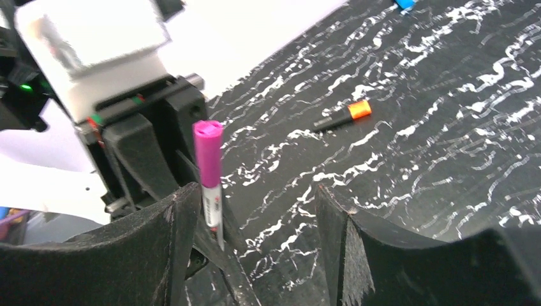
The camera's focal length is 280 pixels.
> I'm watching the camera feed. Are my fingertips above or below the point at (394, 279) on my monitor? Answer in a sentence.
In the image, the fingertips are above the point at (394, 279).
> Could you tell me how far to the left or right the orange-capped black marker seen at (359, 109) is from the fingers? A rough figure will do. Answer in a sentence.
Compared with the fingertips, the orange-capped black marker seen at (359, 109) sits off to the side by 7 in to the right.
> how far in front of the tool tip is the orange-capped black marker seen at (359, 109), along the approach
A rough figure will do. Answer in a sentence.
The forward distance from the fingertips along the approach axis to the orange-capped black marker seen at (359, 109) is 11 in.
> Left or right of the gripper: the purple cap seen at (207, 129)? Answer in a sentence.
Relative to the gripper, the purple cap seen at (207, 129) is on the left.
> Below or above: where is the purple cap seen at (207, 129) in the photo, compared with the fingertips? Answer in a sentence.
In the photo, the purple cap seen at (207, 129) is above the fingertips.
